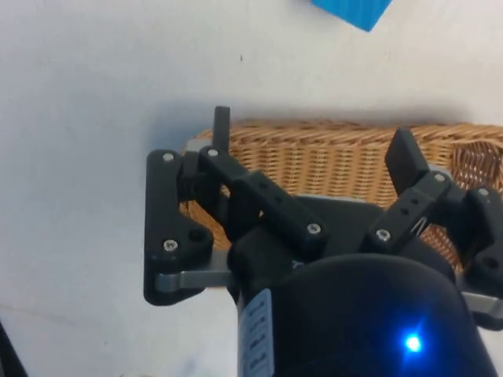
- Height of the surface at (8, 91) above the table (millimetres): 0
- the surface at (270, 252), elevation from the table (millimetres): 281
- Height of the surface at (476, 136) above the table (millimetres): 55
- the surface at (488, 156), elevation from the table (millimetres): 40
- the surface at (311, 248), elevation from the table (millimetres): 283
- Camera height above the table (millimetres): 374
